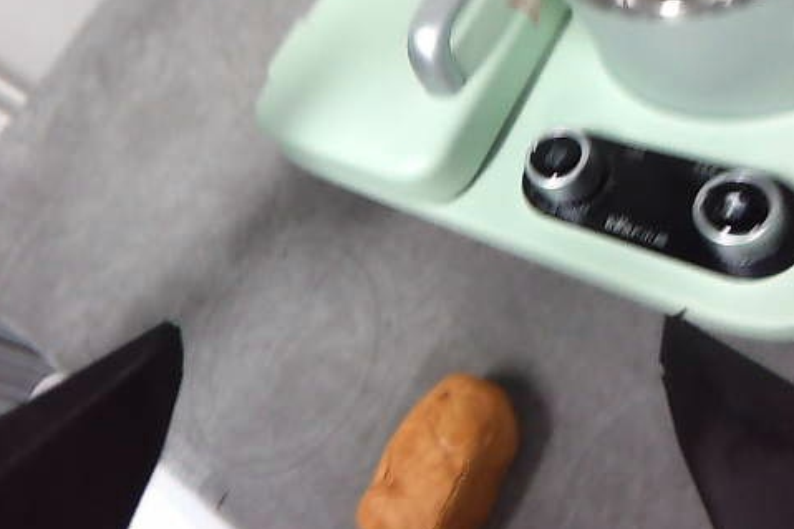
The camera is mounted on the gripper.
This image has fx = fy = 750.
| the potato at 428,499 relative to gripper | right: 0.3 cm / down: 19.1 cm / forward: 15.7 cm |
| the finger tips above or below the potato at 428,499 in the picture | above |
